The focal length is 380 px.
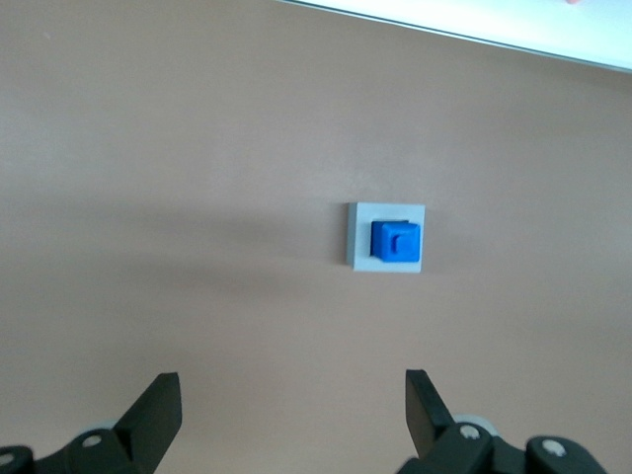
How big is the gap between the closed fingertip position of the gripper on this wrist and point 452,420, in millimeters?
68

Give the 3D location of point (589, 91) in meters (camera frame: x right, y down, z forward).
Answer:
(0.425, -0.232, 0.596)

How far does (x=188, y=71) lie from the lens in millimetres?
552

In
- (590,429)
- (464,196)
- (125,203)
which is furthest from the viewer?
(590,429)

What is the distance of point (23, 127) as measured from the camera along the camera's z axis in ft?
1.764

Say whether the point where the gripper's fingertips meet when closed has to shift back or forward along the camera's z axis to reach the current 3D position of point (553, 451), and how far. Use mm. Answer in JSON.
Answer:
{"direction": "back", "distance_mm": 69}

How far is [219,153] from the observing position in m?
0.564

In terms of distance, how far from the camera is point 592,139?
1.976 ft

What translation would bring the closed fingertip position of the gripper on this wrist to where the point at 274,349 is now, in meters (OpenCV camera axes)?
(-0.062, 0.119, 0.432)

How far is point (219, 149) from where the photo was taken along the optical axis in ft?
1.849

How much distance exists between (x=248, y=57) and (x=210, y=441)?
587 mm

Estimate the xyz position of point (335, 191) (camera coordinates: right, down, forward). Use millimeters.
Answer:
(22, -71, 580)

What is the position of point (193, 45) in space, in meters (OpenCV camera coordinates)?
(-0.185, -0.279, 0.549)

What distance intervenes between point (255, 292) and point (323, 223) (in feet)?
0.486

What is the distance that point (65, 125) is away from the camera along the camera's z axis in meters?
0.542

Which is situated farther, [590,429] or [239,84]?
[590,429]

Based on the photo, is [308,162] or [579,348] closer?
[308,162]

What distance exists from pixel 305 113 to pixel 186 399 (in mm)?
472

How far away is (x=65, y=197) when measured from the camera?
548 mm

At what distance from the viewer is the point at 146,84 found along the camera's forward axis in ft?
1.800

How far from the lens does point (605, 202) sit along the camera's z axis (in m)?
0.611

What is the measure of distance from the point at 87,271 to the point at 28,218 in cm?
11.1

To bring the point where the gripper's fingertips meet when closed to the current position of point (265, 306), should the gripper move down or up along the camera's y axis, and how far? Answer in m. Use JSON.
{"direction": "down", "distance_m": 0.052}

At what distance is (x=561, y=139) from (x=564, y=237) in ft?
0.513

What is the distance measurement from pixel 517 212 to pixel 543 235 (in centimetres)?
5.8

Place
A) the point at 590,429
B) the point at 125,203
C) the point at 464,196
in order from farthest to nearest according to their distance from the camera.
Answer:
the point at 590,429, the point at 464,196, the point at 125,203

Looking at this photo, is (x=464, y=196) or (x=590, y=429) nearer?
(x=464, y=196)
